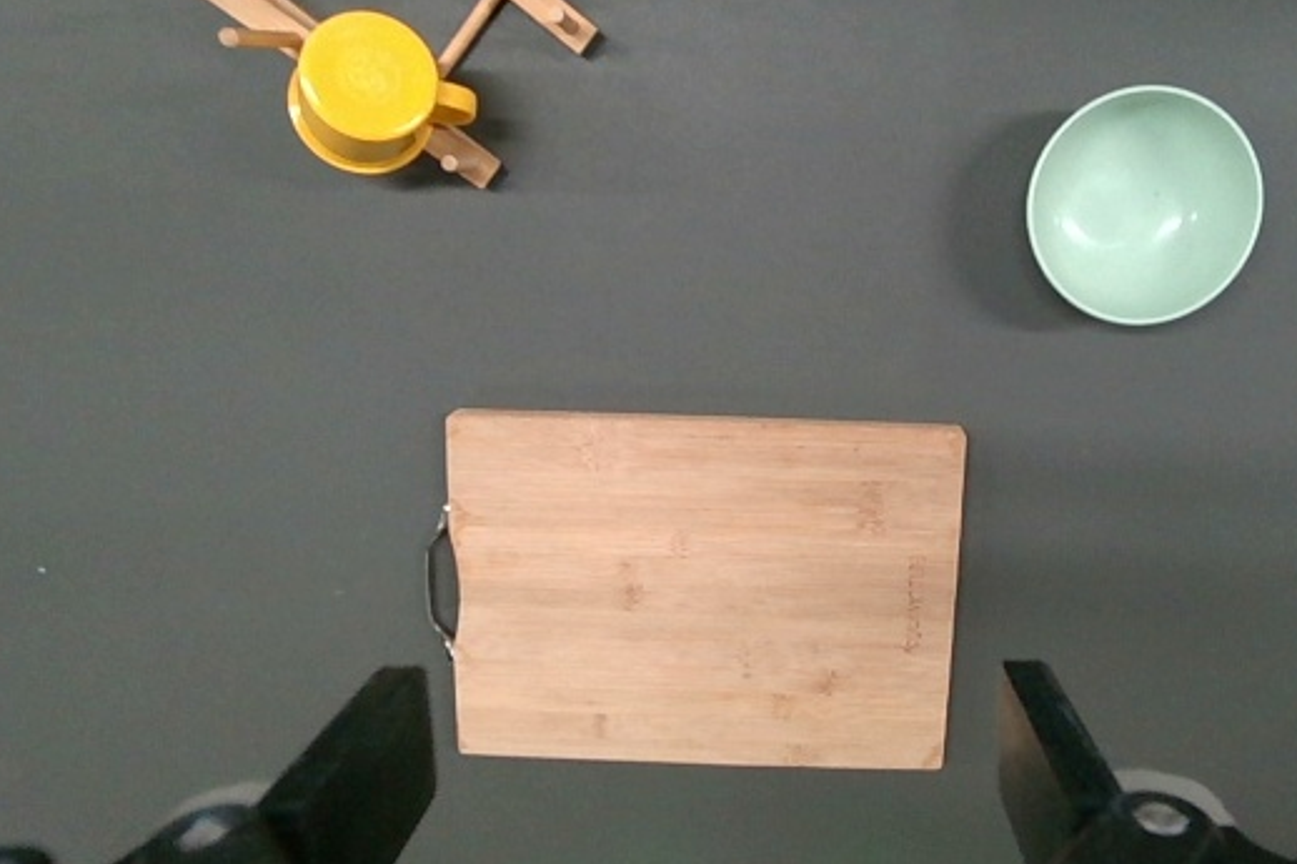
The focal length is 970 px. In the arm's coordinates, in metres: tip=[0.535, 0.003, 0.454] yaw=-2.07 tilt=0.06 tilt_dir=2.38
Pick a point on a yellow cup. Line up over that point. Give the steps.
Yellow cup: pixel (366, 96)
Spot straight below the gripper: (774, 347)
Offset right in the image: about -0.202 m
Offset up in the image: about 0.149 m
Image right, in the arm's axes = (cos(yaw), sin(yaw)) = (cos(-2.07), sin(-2.07)) = (-0.479, -0.878)
Image up, in the arm's axes = (-sin(yaw), cos(yaw)) = (0.878, -0.479)
Move = offset right * image right + offset up * image up = -0.202 * (-0.479, -0.878) + 0.149 * (0.878, -0.479) = (0.228, 0.106) m
Target = tip + move = (0.535, 0.003) + (0.228, 0.106) = (0.763, 0.109) m
Length of the move = sqrt(0.228^2 + 0.106^2) = 0.251 m
Lined up before the move (within 0.02 m)? 0.251 >= 0.02, so no
